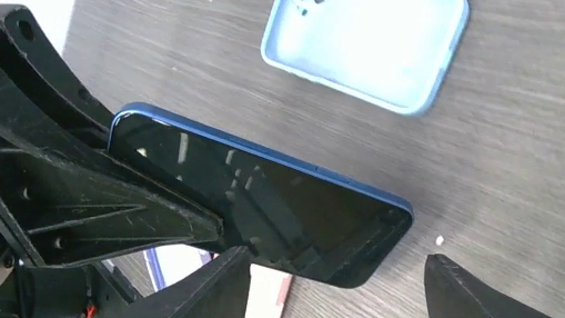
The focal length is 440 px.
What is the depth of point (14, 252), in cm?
19.1
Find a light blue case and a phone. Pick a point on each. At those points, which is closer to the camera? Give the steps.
Light blue case: pixel (377, 42), depth ≈ 28.0 cm
Phone: pixel (313, 224), depth ≈ 21.8 cm
Comparison: 21.8 < 28.0
Answer: phone
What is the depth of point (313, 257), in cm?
23.1
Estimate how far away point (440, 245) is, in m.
0.248
